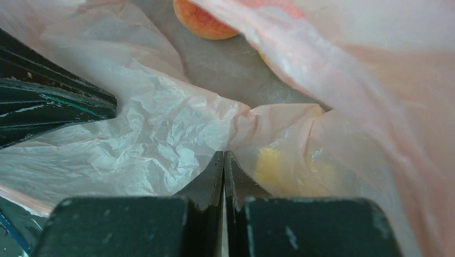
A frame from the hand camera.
Question: If a banner gradually covered the image from the top down, which of the yellow fruit seen at column 274, row 163 or the orange-pink fruit seen at column 206, row 21 would be hidden first?
Answer: the orange-pink fruit

Question: Cropping slivers off the image's lower edge, which object is lost sooner, the orange-pink fruit seen at column 206, row 21 or the yellow fruit seen at column 274, row 163?
Answer: the yellow fruit

